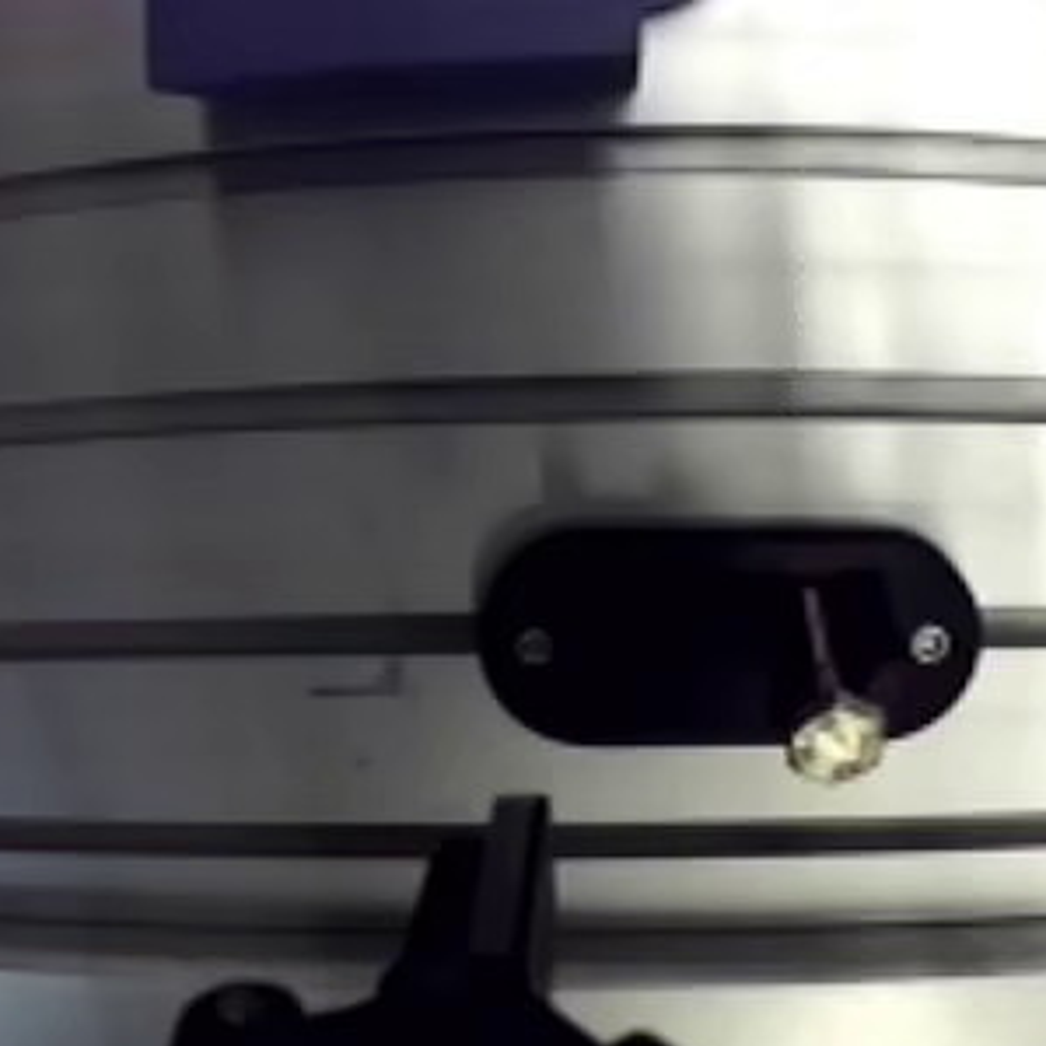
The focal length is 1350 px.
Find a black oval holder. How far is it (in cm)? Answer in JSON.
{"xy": [648, 627], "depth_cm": 27.0}
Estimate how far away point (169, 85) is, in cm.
17.8
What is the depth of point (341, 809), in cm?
29.8
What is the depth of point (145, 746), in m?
0.292
